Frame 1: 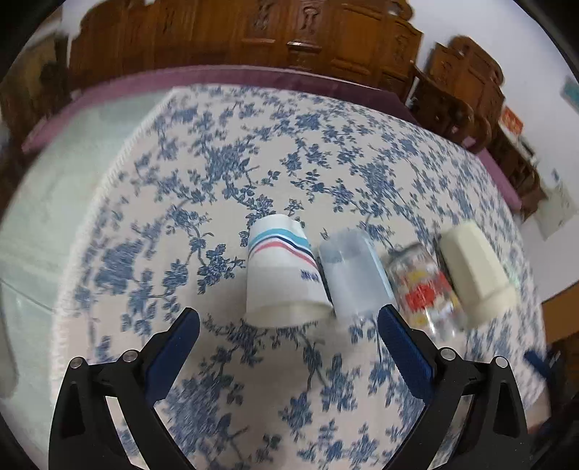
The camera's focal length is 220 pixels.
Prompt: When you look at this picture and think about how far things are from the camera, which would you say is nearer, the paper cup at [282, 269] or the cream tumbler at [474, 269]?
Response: paper cup

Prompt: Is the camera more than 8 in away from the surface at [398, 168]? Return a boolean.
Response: true

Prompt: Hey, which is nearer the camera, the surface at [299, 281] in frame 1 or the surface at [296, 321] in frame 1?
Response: surface at [299, 281] in frame 1

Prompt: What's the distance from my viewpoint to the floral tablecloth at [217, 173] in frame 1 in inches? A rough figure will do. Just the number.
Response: 11

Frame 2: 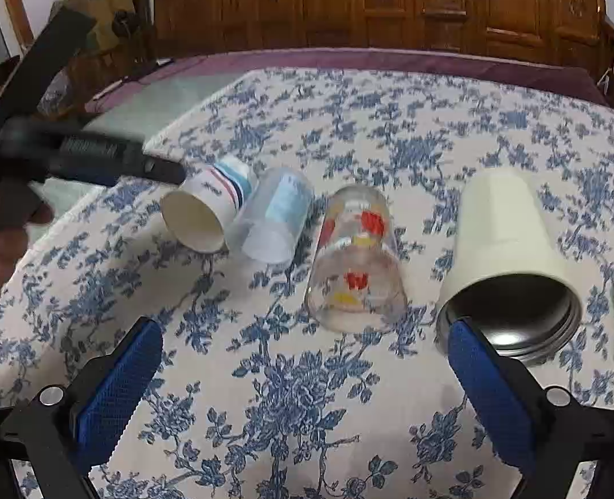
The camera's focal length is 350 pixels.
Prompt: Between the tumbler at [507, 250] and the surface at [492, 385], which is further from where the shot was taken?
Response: tumbler at [507, 250]

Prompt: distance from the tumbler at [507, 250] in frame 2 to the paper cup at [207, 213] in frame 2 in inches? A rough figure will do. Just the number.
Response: 9

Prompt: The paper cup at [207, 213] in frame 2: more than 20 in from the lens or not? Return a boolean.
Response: false

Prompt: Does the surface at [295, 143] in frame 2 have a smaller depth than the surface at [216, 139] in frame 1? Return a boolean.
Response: false

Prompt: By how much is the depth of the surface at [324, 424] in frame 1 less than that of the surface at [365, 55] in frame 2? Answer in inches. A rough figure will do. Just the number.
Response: 35

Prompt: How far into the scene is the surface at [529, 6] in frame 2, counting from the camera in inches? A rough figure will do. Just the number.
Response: 31

